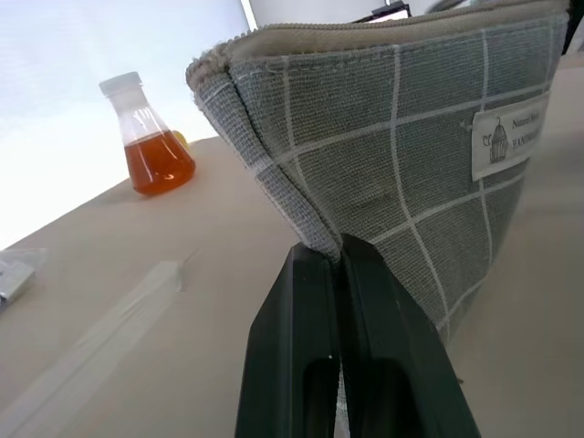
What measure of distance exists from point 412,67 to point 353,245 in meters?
0.06

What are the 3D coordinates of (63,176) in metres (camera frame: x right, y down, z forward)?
(-0.465, -0.089, 0.725)

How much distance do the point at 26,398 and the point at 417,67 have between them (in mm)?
265

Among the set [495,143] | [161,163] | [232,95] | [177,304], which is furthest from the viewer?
[161,163]

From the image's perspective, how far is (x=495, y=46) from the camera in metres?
0.12

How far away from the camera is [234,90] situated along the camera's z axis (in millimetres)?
73

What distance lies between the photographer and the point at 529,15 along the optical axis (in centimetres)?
12.7

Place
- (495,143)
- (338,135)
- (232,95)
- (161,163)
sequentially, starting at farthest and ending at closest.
(161,163) > (495,143) > (338,135) > (232,95)

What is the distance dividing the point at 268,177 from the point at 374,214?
0.04 metres

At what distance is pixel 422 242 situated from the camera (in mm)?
120

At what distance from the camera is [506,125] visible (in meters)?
0.13

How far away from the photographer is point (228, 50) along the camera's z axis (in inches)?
2.86

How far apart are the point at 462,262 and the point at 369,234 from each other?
0.05 metres

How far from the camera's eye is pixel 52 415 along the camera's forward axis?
0.619 feet

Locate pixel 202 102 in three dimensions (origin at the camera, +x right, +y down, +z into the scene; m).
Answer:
(-0.018, -0.024, 0.074)

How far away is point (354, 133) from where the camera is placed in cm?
9.7

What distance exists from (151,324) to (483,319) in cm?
19.5

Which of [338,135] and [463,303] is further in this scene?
[463,303]

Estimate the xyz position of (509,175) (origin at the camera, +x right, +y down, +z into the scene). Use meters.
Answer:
(0.087, -0.018, 0.144)

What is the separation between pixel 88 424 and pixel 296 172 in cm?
17.6

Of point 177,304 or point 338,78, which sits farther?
point 177,304

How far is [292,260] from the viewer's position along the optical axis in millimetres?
77

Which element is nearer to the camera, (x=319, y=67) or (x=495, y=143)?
(x=319, y=67)
